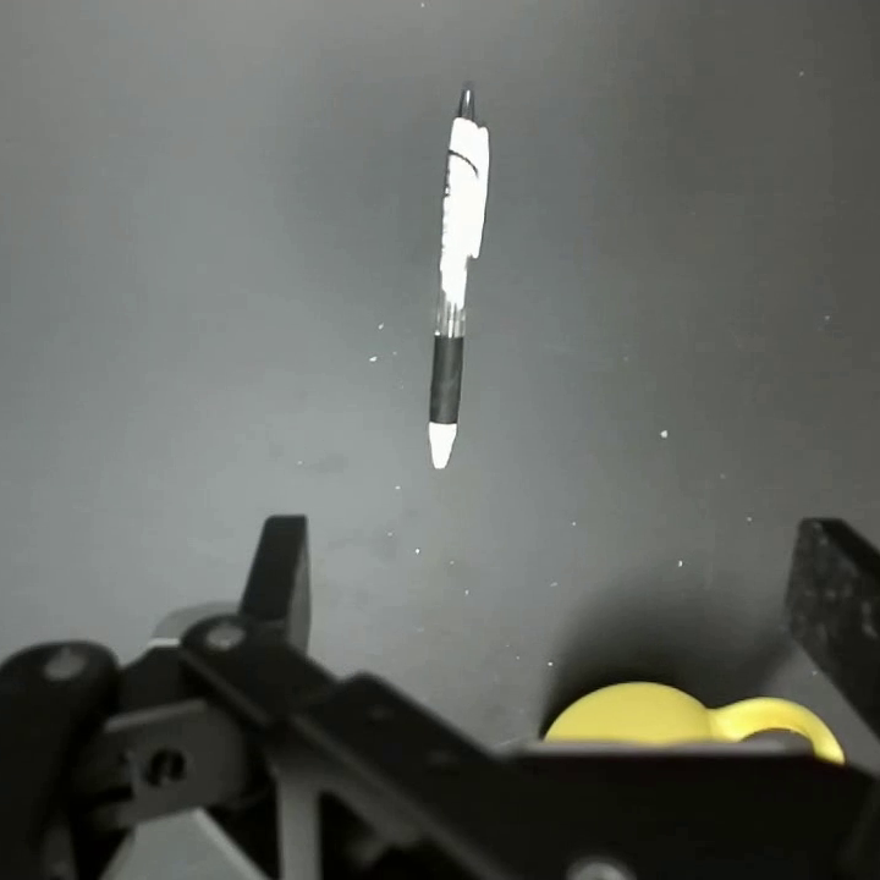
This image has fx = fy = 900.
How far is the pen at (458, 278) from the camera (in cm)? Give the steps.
Real size ≈ 14.1 cm
Edge pixels: (444, 466), (473, 92)
Size in the image = √((473 - 444)² + (466 - 92)²) = 375 px
Depth = focal length · real size / size in the image = 900 · 14.1 / 375 = 33.8 cm
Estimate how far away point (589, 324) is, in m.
0.345
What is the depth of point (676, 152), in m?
0.324
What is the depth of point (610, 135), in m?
0.321
